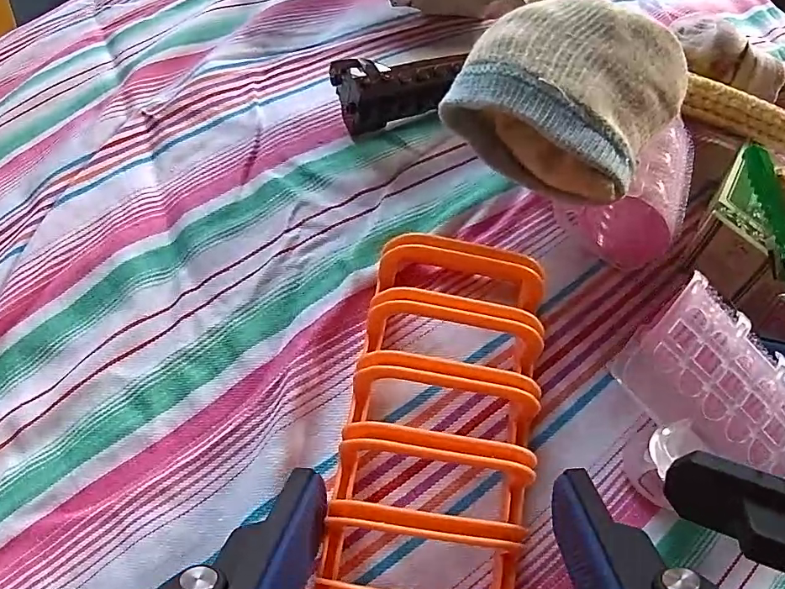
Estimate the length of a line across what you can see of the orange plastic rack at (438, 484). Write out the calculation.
Real size ≈ 4.6 cm
Edge pixels: (338, 469), (523, 498)
Apparent size = √((523 - 338)² + (498 - 469)²) = 187 px
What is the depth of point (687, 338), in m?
0.13
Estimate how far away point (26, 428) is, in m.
0.12
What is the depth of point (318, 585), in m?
0.10
